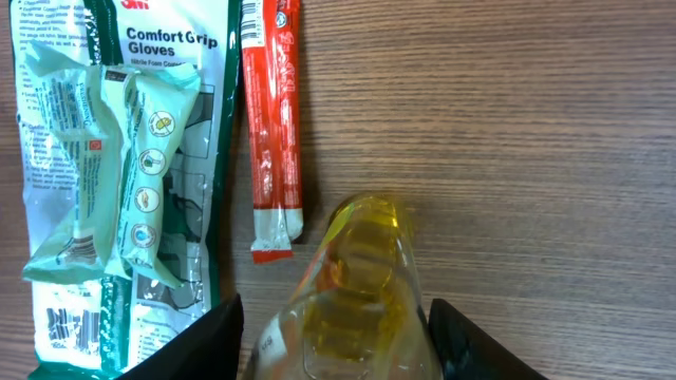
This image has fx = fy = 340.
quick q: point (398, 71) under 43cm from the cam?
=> Yes
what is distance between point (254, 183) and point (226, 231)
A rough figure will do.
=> About 5cm
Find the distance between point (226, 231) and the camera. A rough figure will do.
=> About 21cm
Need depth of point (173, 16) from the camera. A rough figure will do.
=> About 17cm
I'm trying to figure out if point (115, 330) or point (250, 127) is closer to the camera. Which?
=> Point (250, 127)
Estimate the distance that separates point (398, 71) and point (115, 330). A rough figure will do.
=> About 24cm
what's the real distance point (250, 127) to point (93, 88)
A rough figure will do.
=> About 8cm
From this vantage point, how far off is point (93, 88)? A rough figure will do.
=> About 16cm
